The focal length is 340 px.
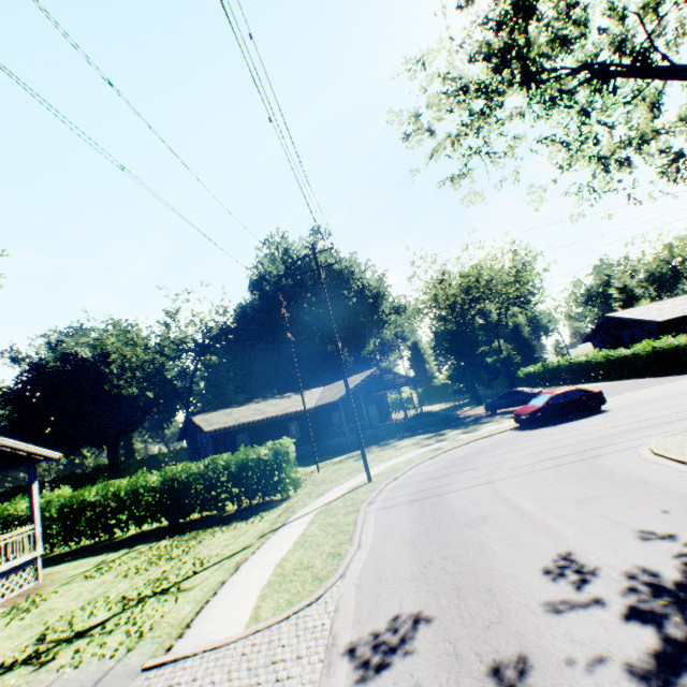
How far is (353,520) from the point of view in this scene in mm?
10766

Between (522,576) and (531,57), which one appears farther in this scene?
(531,57)

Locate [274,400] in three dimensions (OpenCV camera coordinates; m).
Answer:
(-7.28, 6.03, 36.09)

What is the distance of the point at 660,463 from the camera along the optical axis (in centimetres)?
945

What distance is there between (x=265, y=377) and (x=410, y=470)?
32775 millimetres

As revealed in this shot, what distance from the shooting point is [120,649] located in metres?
6.75

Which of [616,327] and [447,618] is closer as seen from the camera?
[447,618]

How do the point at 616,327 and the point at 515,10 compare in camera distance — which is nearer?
the point at 515,10

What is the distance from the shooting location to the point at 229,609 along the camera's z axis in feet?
23.3

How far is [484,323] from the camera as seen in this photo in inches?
2717

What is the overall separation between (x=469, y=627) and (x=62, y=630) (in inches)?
371

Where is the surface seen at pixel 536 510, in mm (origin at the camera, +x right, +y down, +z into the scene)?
(4729, 4096, 8430)

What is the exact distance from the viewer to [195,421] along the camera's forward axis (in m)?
29.9

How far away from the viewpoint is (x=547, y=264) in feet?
183

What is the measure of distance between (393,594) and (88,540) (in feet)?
59.0

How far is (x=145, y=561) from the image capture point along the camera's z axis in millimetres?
12031

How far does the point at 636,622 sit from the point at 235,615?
259 inches

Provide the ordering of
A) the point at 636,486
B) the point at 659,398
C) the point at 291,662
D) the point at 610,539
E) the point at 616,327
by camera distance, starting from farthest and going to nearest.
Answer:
1. the point at 616,327
2. the point at 659,398
3. the point at 636,486
4. the point at 610,539
5. the point at 291,662

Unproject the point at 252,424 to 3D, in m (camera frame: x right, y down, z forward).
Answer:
(-8.15, 7.28, 30.88)

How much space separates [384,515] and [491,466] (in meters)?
5.19

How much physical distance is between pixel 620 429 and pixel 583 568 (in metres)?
11.2

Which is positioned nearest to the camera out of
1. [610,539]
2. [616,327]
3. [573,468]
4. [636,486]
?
[610,539]

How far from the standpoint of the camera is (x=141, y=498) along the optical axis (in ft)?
55.0
